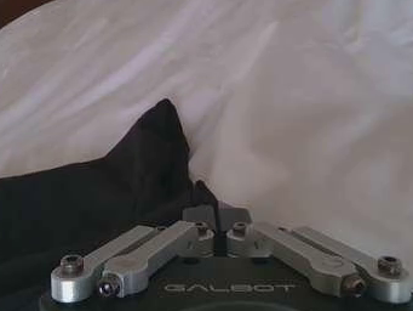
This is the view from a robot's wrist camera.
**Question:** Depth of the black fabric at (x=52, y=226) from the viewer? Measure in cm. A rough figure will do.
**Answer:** It's 33 cm away.

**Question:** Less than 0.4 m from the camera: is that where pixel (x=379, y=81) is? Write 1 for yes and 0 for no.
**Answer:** 1

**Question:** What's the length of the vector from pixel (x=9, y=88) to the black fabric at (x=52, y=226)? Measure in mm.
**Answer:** I'd say 496 mm.

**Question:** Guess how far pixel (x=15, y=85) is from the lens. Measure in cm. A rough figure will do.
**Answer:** 75 cm, roughly.

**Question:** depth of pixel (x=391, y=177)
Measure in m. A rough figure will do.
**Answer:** Roughly 0.23 m.

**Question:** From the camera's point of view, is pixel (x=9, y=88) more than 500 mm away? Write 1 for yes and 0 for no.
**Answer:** 1

